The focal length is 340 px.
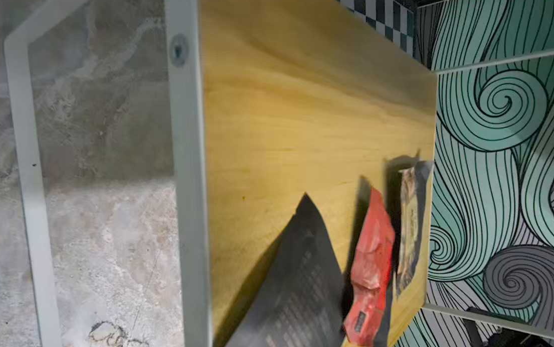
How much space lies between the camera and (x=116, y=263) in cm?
23.6

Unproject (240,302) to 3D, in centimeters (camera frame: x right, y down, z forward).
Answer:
(-1.2, 4.0, 10.6)

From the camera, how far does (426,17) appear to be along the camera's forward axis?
0.776 m

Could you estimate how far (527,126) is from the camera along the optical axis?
2.255ft

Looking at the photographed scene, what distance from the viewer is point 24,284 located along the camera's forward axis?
0.611ft

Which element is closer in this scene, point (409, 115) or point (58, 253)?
point (58, 253)

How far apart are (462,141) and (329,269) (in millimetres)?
695

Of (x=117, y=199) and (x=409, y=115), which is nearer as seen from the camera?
(x=117, y=199)

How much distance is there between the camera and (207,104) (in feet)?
0.307

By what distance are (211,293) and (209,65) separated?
0.197ft

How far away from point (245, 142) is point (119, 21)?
19.4 cm

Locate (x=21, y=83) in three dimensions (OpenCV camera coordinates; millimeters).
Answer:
(-149, -49, 189)

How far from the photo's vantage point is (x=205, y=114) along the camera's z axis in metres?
0.093

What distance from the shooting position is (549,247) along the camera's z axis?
0.668m

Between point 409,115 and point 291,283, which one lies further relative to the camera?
point 409,115

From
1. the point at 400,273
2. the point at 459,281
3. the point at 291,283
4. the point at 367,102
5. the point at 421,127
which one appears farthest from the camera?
the point at 459,281

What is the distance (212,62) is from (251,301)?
71 millimetres

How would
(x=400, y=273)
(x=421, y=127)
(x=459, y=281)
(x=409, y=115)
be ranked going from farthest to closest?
(x=459, y=281)
(x=421, y=127)
(x=409, y=115)
(x=400, y=273)

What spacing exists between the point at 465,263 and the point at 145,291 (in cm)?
70.2

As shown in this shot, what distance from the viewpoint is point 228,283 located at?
10.1cm

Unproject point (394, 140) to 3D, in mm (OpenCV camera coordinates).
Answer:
(76, -19, 235)

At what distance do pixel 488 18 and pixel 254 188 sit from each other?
0.779 metres

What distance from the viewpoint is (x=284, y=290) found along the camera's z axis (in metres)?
0.121
